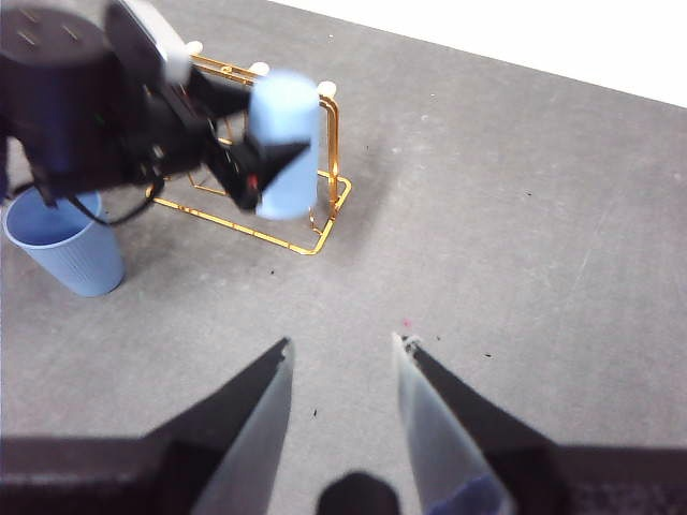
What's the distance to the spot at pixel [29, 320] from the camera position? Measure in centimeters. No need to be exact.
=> 49 centimetres
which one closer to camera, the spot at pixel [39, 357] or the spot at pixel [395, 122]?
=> the spot at pixel [39, 357]
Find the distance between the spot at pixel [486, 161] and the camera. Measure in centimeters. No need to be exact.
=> 66 centimetres
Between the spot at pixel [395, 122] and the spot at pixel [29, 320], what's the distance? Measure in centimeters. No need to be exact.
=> 50 centimetres
